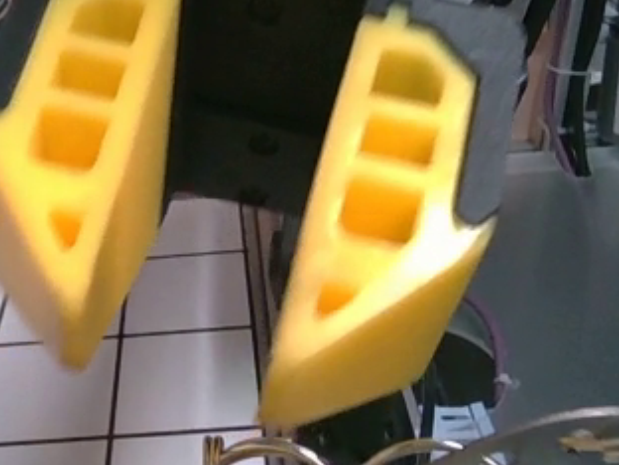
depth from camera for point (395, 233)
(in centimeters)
12.1 centimeters
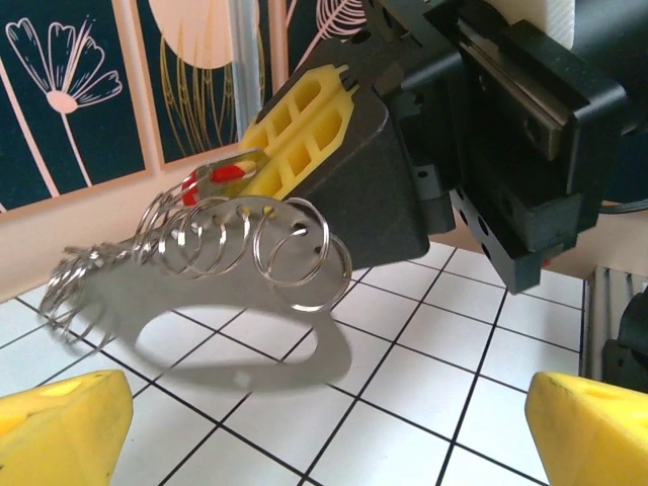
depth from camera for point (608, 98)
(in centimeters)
7.5 centimeters
